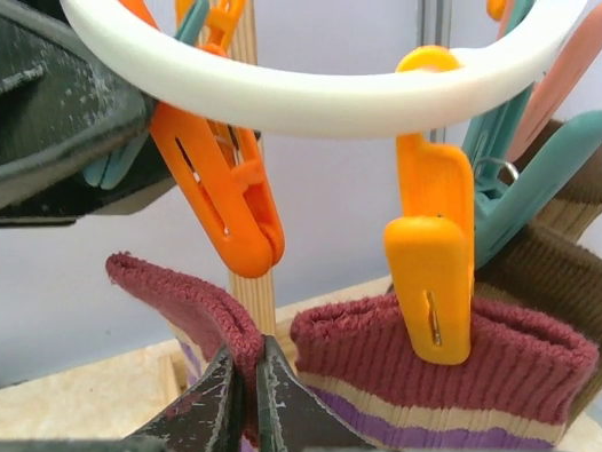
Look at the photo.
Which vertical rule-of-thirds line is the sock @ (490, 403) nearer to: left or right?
right
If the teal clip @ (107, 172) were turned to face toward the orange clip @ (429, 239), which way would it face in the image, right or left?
right
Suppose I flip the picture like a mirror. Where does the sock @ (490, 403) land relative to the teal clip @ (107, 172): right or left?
left
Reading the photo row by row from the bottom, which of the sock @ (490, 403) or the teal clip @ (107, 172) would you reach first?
the sock
